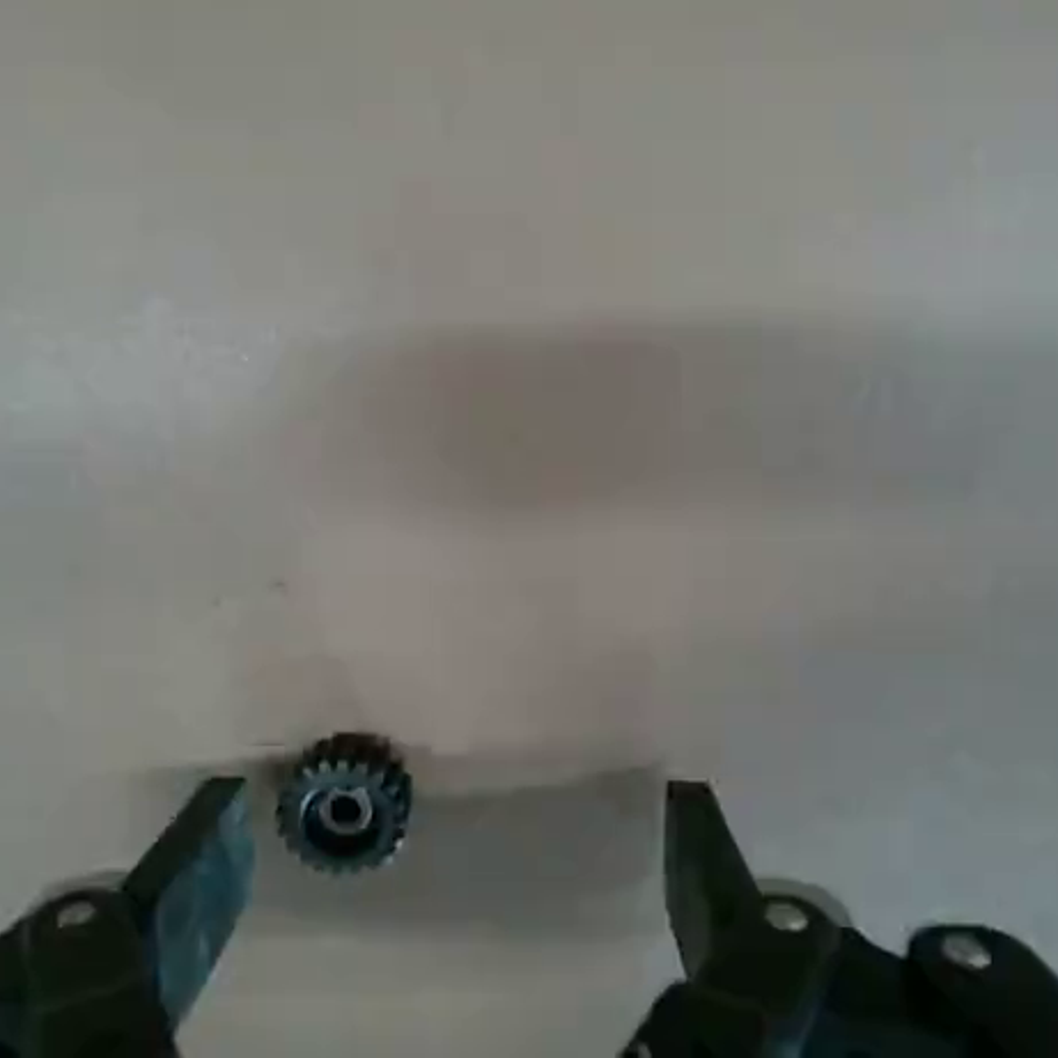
How far is the small dark toothed gear from me, looking through this camera? Round it.
Answer:
around 15 centimetres
For a two-finger grasp, how wide is the small dark toothed gear? Round it.
Answer:
around 2 centimetres
